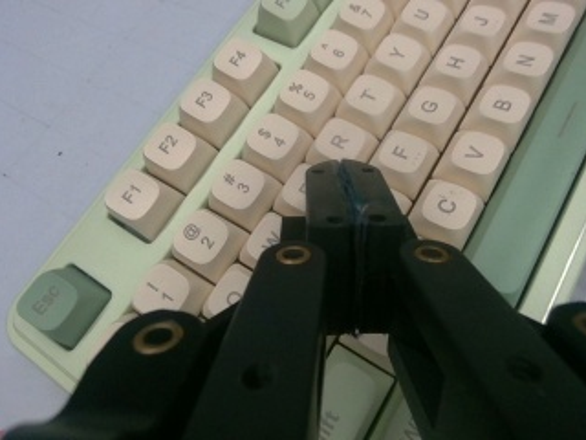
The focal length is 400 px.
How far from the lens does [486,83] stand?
0.407 feet

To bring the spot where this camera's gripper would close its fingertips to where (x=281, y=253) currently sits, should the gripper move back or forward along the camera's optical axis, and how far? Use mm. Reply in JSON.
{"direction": "back", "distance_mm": 29}

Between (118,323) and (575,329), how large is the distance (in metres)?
0.109

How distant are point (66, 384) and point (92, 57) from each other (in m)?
0.168

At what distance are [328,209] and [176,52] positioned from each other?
6.10 inches

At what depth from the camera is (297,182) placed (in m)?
0.120

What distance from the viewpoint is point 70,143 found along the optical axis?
7.63 inches

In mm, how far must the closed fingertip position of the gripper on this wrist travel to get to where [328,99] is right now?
40

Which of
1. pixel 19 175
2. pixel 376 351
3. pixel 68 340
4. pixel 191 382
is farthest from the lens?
pixel 19 175

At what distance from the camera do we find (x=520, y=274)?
99 mm

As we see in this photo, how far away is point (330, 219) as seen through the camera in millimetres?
85

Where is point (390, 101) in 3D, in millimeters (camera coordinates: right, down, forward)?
(31, -38, 125)

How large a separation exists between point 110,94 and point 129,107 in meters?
0.015

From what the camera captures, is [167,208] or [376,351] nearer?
[376,351]

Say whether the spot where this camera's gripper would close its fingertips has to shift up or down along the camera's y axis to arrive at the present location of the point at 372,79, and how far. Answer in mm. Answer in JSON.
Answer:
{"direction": "up", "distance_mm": 41}

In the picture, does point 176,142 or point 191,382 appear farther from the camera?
point 176,142

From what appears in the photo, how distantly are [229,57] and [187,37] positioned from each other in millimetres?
83

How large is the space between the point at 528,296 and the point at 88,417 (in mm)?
102

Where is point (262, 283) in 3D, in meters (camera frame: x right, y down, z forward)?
(-0.005, 0.011, 0.070)

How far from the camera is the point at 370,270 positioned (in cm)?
8.3

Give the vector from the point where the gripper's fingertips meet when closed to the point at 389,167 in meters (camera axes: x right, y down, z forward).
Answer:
(0.017, -0.011, 0.009)

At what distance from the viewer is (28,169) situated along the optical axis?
193 millimetres

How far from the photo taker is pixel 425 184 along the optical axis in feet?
0.386

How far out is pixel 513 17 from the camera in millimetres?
129

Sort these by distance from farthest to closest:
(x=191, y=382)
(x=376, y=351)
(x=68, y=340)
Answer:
(x=68, y=340) → (x=376, y=351) → (x=191, y=382)

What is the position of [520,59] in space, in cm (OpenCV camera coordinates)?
(7.2, -5.1, 12.0)

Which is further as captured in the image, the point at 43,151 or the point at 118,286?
the point at 43,151
